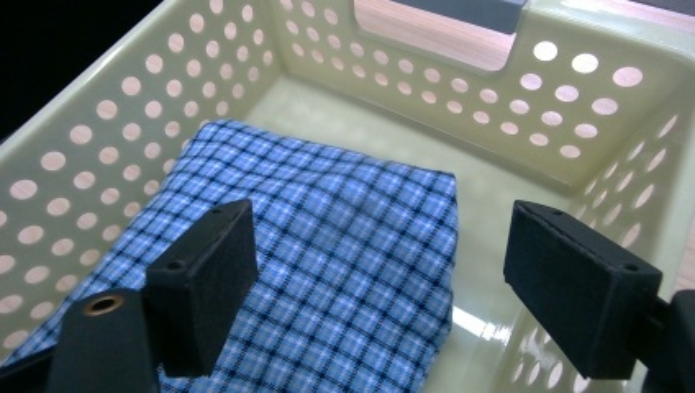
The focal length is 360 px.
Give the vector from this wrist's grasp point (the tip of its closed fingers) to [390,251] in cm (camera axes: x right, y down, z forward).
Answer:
(0.9, 1.6, 3.5)

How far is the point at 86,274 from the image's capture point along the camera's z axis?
180mm

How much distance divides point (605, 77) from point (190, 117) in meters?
0.194

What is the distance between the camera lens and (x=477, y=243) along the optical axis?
0.178m

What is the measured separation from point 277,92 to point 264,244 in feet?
0.436

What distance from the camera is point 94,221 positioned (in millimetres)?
172

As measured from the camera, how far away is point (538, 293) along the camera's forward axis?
0.287ft

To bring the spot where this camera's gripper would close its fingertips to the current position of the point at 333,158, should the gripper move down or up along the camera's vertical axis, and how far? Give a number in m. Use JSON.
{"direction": "up", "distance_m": 0.024}

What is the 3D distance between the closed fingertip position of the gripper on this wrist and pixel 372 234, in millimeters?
39

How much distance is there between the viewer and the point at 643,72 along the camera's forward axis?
0.415 feet

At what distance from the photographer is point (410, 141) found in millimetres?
207

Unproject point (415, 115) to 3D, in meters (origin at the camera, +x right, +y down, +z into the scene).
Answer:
(0.040, -0.048, 0.209)

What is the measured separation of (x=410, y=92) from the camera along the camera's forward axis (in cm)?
19.9

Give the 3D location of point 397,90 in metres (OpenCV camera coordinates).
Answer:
(0.029, -0.060, 0.204)

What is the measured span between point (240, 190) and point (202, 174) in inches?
0.89

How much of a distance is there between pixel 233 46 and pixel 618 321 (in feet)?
0.673

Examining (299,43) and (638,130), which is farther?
(299,43)

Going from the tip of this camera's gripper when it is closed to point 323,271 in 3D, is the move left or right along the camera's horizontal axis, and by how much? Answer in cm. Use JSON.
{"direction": "left", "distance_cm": 1.8}

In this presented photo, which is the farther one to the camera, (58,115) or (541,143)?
(541,143)

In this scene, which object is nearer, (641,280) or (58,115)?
(641,280)

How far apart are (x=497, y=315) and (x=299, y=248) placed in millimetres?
96

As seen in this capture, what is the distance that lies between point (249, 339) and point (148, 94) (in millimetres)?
123

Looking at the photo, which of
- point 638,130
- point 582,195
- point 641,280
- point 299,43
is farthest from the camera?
point 299,43

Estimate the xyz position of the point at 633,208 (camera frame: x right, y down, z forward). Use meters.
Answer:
(0.092, 0.004, 0.113)

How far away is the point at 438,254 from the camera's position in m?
0.143

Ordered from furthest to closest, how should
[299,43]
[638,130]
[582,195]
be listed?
1. [299,43]
2. [582,195]
3. [638,130]

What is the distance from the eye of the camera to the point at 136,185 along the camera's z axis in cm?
18.4
